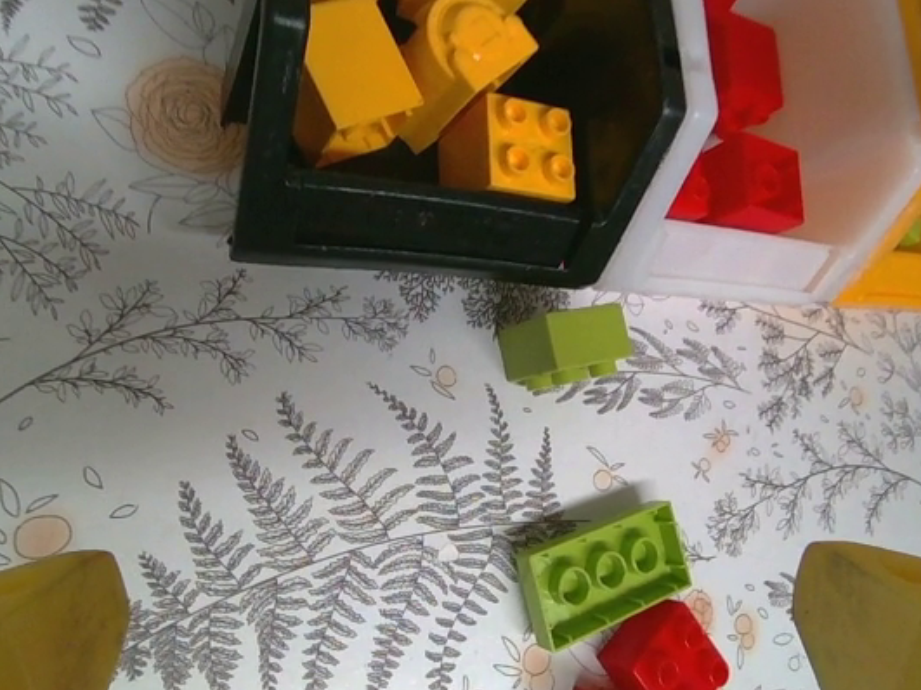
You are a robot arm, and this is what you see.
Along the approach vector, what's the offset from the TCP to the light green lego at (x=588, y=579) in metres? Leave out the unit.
0.099

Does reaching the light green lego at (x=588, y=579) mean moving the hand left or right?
right

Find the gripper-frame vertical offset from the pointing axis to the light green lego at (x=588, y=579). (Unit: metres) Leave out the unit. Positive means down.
0.103

